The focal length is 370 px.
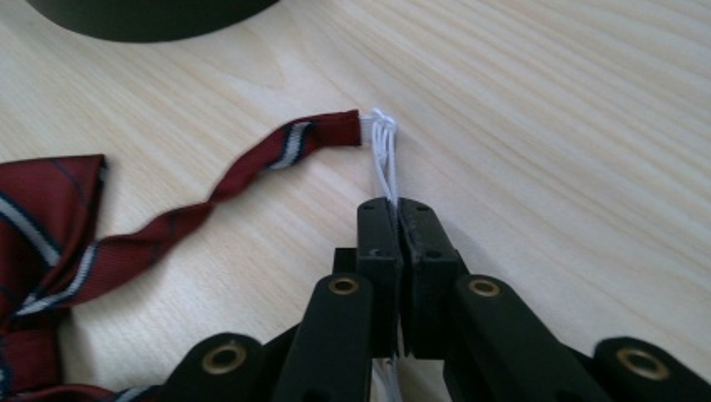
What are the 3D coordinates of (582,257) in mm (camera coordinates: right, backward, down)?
(69, -110, 17)

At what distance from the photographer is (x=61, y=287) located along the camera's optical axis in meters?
0.107

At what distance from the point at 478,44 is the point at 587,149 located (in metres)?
0.056

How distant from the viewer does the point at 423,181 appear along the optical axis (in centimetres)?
12.0

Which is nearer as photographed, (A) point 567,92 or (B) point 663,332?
(B) point 663,332

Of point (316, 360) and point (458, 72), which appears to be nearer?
point (316, 360)

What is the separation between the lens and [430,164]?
0.401ft

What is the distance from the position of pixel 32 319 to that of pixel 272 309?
0.067 m

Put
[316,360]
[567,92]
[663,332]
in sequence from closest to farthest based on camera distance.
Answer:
1. [316,360]
2. [663,332]
3. [567,92]

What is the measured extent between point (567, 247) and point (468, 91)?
0.205ft

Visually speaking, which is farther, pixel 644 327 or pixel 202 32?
pixel 202 32

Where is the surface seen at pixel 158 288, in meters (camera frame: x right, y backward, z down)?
(-0.060, -0.111, 0.027)

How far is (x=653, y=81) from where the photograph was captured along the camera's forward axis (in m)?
0.131

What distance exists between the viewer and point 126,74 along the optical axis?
0.139 metres

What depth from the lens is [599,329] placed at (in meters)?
0.104

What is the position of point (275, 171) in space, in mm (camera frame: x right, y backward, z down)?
(-27, -123, -10)

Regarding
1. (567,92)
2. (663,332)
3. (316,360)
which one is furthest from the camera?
(567,92)

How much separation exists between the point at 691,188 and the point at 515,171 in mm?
56

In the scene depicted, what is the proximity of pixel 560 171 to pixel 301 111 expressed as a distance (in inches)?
3.58

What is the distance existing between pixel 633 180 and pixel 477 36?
7.5 cm

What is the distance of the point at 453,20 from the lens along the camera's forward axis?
0.143 metres

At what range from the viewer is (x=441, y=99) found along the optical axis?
13.1 centimetres

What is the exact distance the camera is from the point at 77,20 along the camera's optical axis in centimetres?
13.7
